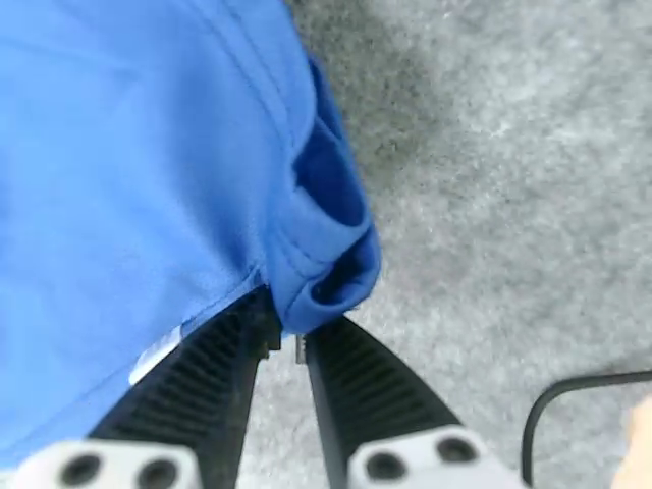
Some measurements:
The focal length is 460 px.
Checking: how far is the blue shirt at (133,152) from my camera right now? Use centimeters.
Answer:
13.7 centimetres
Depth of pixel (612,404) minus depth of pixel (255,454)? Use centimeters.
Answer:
-3.8 centimetres
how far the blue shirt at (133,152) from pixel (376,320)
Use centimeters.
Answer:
9.4 centimetres
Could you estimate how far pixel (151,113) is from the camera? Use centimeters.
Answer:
13.1 centimetres
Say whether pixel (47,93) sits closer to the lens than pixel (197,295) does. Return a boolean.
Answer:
true
